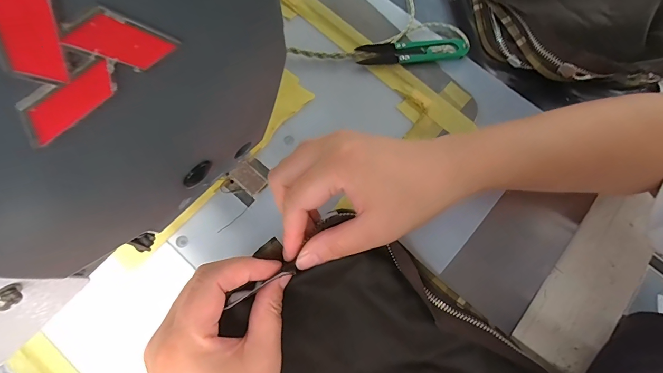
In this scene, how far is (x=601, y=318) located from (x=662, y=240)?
0.079 metres

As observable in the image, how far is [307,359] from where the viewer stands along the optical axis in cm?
23.6

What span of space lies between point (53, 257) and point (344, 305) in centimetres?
17.3

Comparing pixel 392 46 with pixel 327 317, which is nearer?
pixel 327 317

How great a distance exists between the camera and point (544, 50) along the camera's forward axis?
0.290 m

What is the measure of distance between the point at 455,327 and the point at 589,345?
4.94 inches

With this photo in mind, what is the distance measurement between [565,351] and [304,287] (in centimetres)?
21.6

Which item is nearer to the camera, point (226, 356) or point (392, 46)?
point (226, 356)

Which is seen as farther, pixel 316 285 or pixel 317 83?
pixel 317 83

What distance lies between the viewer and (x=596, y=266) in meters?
0.287

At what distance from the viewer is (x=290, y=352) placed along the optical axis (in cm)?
23.3

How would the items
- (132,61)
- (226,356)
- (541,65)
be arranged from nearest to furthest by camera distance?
(132,61) → (226,356) → (541,65)

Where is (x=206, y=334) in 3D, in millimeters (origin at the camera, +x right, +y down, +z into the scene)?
(-63, 74, 176)

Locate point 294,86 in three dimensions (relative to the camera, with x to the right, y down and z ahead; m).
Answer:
(-0.033, -0.091, 0.309)

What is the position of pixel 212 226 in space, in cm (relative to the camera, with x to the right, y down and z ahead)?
(-9.2, 3.1, 27.2)

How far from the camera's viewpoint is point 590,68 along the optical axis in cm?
27.8

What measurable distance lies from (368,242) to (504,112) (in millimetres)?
228

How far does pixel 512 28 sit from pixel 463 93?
7.7 centimetres

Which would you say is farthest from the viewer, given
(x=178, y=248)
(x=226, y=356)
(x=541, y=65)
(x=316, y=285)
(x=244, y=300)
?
(x=541, y=65)

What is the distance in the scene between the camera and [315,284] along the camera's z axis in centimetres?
23.8

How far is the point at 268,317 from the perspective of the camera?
0.670ft

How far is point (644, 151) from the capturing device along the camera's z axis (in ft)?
0.752

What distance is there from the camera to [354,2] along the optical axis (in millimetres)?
342
